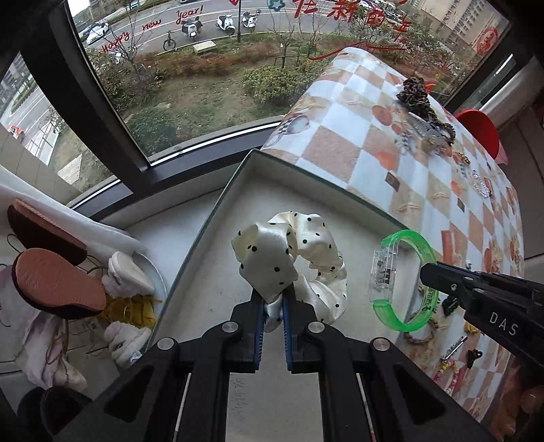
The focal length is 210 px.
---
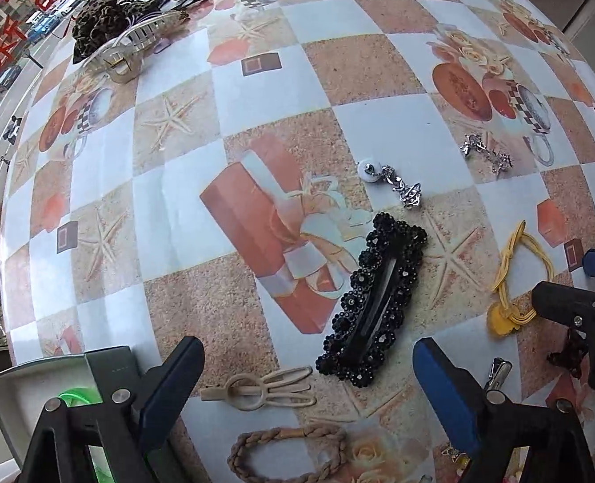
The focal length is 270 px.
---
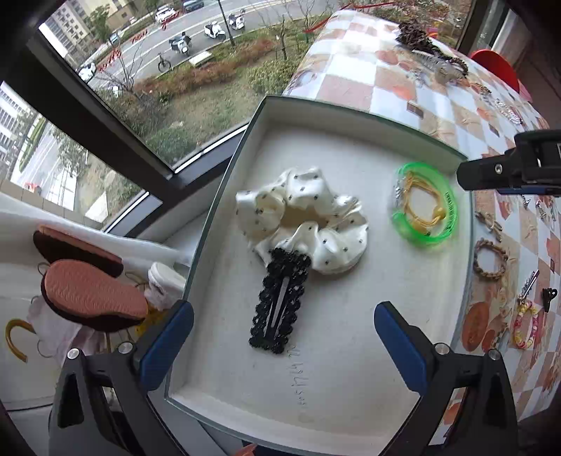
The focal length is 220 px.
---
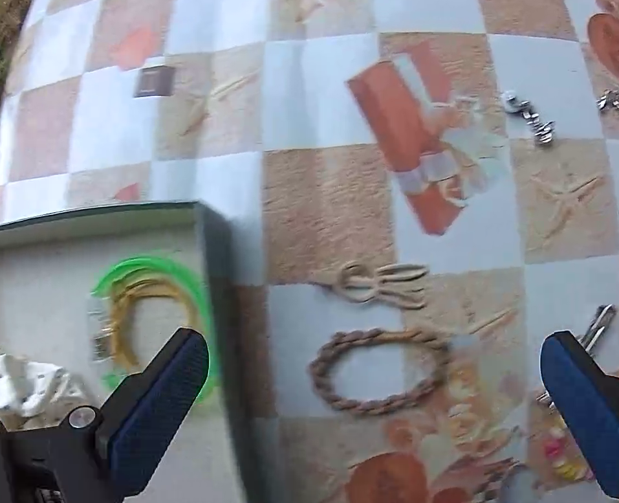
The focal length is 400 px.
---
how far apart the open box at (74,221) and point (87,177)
4 centimetres
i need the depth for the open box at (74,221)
18 centimetres
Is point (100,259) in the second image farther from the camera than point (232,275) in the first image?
no
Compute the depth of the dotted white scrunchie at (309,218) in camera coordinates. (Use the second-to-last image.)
16 centimetres
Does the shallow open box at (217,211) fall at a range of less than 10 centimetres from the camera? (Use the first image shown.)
no
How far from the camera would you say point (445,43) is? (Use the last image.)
19 centimetres
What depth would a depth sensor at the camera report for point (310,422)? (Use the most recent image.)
19 centimetres
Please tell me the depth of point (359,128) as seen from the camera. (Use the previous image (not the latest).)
18 centimetres
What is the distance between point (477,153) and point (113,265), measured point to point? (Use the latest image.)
20 centimetres
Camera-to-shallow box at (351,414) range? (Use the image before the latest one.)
14 centimetres
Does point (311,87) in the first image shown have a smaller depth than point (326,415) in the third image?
no
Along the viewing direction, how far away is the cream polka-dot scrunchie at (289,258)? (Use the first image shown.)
10 centimetres
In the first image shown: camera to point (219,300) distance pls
18 centimetres
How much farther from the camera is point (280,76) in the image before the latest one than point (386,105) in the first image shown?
114 centimetres
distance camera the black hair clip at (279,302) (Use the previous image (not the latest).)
15 centimetres
